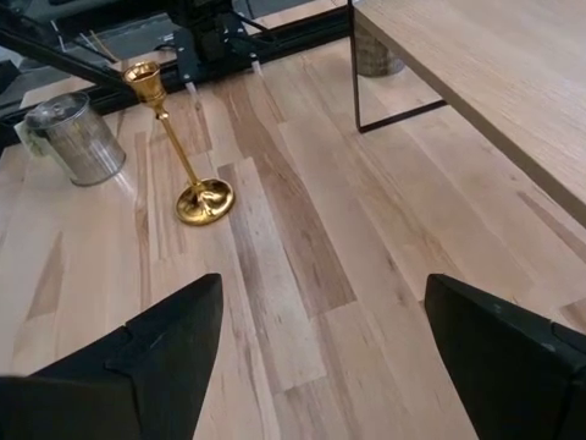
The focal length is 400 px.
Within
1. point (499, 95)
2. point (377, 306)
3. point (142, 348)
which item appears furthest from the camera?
point (377, 306)

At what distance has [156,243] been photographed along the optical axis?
0.42 metres

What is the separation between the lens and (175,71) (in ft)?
2.13

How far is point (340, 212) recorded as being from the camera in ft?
1.32

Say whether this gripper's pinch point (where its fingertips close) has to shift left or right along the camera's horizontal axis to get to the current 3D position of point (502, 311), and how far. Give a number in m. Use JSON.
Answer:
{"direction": "right", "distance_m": 0.032}

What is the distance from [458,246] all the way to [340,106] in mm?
259

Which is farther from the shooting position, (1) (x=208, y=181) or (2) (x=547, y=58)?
(1) (x=208, y=181)

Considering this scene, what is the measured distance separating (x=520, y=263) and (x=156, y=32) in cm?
80.0

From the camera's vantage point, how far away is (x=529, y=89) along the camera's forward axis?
9.43 inches

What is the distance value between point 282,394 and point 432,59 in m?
0.27

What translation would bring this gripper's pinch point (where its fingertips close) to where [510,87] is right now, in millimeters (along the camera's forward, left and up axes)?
(136, -125, 101)

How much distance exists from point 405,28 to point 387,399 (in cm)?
28.6

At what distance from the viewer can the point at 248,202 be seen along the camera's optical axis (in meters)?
0.44

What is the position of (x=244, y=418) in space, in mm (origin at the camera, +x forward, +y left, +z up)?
(288, 35, -145)

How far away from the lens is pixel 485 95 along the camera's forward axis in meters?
0.24

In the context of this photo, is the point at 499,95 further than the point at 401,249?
No

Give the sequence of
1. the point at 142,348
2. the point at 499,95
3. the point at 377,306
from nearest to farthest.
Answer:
the point at 142,348 → the point at 499,95 → the point at 377,306

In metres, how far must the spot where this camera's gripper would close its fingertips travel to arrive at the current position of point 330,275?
0.25

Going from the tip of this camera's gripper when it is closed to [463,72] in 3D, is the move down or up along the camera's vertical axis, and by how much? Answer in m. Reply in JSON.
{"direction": "up", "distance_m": 0.118}

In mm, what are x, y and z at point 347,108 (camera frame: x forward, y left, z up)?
(520, -72, 147)

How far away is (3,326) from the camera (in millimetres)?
388

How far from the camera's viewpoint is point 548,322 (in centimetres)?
7.5

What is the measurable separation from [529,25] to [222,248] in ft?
1.05

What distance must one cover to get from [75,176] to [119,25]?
0.55 meters

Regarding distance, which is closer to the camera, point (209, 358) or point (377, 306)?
point (209, 358)

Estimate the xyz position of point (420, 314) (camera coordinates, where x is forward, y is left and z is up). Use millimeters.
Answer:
(315, -102, -75)

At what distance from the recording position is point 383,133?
47.0cm
